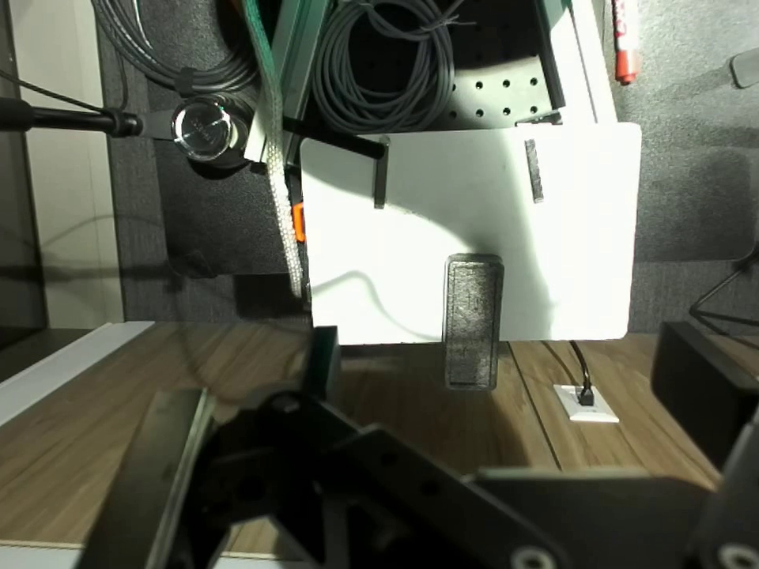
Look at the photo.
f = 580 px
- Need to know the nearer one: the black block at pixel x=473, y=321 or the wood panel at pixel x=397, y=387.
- The black block.
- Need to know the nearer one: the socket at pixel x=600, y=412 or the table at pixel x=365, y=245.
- The table.
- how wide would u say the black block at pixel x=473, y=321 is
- 5.4 centimeters.
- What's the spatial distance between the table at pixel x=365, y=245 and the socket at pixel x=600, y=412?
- 72.6 centimeters.
